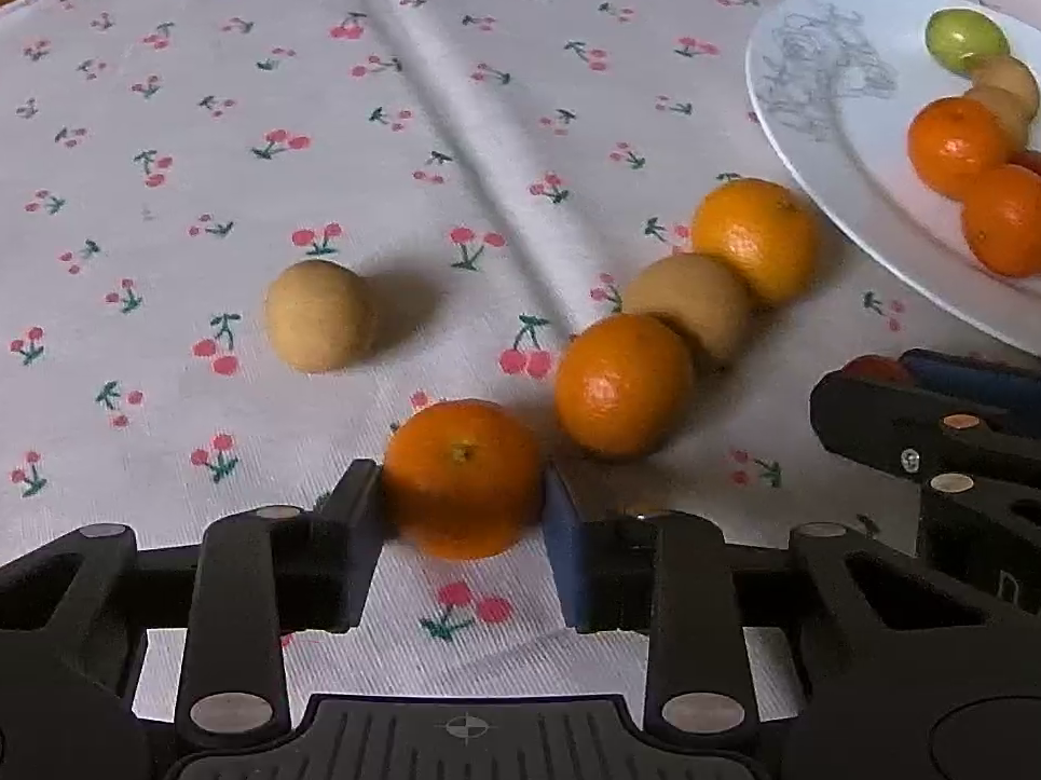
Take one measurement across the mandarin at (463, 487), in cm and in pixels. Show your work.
Physical span ≈ 3.1 cm
Edges: (463, 400), (463, 561)
Span in pixels = 561 − 400 = 161 px
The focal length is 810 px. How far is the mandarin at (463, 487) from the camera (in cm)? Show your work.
Depth = focal length × physical span / span in pixels = 810 × 3.1 / 161 = 15.6 cm
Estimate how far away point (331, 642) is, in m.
0.148
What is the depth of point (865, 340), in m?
0.197
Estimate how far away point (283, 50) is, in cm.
28.2
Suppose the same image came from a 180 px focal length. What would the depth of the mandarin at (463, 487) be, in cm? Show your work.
Depth = focal length × physical span / span in pixels = 180 × 3.1 / 161 = 3.5 cm
